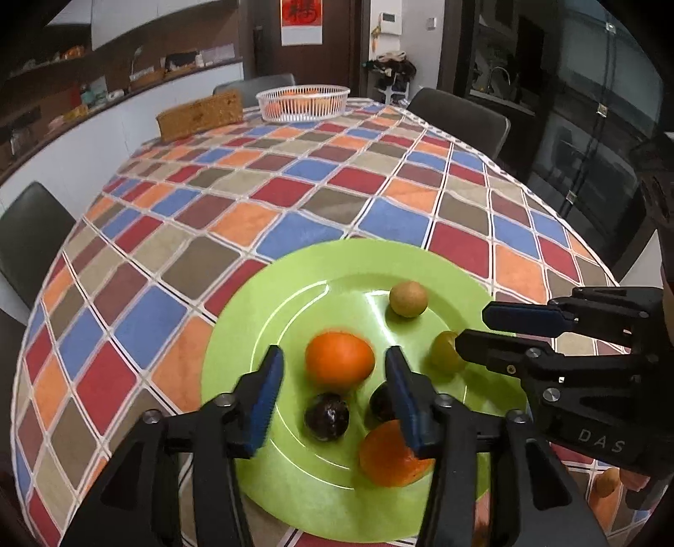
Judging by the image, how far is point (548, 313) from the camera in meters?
0.105

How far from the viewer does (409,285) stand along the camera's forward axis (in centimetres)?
17.8

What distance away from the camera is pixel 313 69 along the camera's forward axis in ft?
5.160

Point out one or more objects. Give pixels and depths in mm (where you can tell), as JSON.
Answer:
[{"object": "blurred green tomato", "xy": [447, 351], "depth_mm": 148}, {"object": "big orange", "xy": [339, 364], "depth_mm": 116}, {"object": "tan fruit", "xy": [407, 299], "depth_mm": 175}, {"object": "lime-green plate", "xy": [295, 295], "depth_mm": 192}, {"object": "small orange fruit", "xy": [609, 482]}, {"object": "wicker box", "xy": [200, 116], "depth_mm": 537}]

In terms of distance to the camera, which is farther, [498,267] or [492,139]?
[492,139]

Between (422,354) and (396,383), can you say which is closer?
(396,383)

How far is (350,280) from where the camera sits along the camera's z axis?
0.205 metres

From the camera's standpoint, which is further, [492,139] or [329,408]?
[492,139]

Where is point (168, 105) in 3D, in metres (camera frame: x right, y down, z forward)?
(-1.057, -1.153, 1.091)

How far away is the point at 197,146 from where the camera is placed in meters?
0.487

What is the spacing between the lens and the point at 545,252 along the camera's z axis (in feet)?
0.833

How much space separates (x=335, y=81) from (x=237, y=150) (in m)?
1.969

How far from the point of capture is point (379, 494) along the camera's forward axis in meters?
0.105

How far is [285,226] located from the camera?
0.871ft

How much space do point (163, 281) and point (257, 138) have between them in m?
0.404

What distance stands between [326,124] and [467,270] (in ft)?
1.638

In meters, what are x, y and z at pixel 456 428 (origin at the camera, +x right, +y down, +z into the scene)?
(0.035, 0.041, 0.060)

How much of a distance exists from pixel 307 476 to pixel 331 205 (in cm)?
26.7
